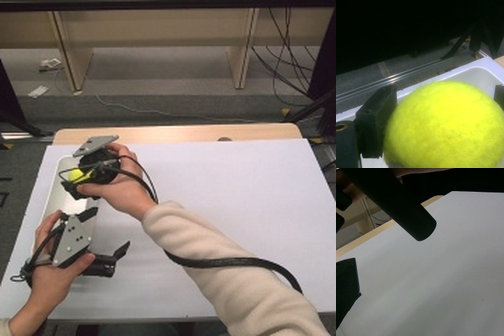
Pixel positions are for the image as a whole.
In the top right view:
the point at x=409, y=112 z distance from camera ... 74 millimetres
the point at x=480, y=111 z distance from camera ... 68 millimetres
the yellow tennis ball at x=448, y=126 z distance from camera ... 64 millimetres
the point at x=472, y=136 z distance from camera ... 61 millimetres
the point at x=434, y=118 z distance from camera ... 67 millimetres
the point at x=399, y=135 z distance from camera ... 70 millimetres
